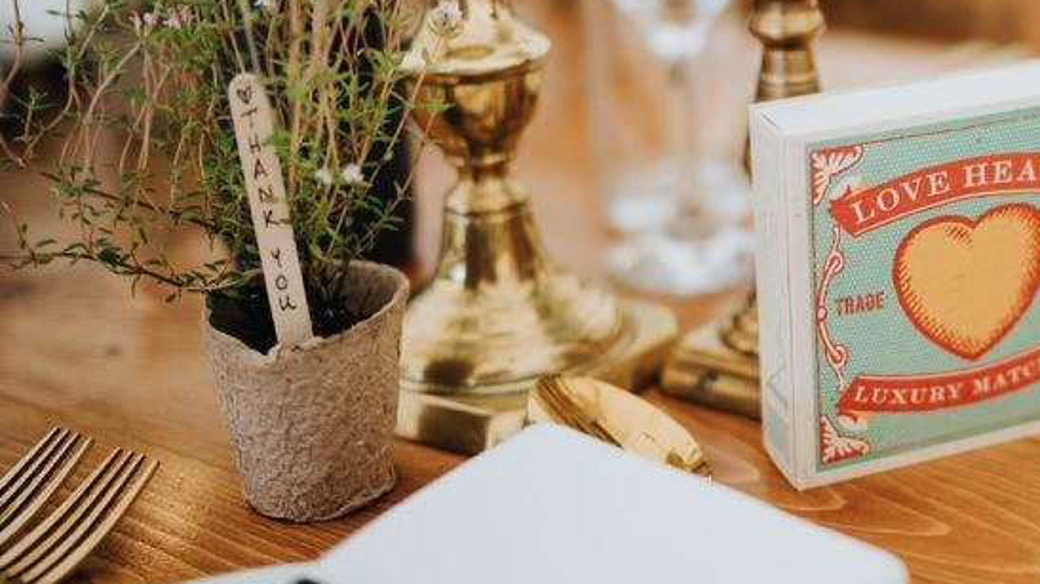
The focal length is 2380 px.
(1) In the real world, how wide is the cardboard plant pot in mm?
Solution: ~56 mm.
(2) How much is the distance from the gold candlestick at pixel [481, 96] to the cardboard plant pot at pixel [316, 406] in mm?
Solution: ~119 mm.
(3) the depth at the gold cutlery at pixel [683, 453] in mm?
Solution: ~672 mm.
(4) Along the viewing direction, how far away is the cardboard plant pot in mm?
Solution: ~648 mm.
